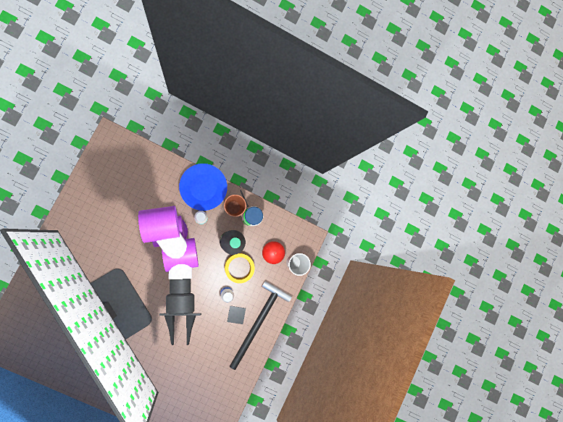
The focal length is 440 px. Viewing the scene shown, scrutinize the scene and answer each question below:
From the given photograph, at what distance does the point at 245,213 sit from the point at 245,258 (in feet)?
0.529

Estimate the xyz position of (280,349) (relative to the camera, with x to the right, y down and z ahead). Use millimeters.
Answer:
(-8, 710, 2262)

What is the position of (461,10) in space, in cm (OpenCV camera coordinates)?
(103.2, -114.8, 253.5)

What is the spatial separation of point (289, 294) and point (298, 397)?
812 mm

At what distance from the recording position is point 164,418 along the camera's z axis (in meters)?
1.470

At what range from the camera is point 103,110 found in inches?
86.15

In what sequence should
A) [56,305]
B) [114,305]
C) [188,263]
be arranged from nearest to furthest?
[56,305], [188,263], [114,305]

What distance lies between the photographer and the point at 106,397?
3.296ft

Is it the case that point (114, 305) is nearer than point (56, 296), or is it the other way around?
point (56, 296)

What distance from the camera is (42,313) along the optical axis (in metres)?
1.428

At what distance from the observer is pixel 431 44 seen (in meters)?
2.492

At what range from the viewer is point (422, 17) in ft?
8.180

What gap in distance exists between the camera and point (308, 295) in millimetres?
2300

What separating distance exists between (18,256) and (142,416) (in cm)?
50.5

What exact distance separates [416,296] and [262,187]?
1049 millimetres

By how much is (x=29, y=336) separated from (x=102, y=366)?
512 mm

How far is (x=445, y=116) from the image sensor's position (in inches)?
97.69

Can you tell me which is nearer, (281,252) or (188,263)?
(188,263)

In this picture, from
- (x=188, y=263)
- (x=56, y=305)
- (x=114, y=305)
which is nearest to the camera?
(x=56, y=305)

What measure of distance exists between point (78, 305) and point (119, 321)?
32.2 cm

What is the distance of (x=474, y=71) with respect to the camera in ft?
8.288

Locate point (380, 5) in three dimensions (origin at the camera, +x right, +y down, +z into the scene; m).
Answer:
(0.546, -1.141, 2.456)
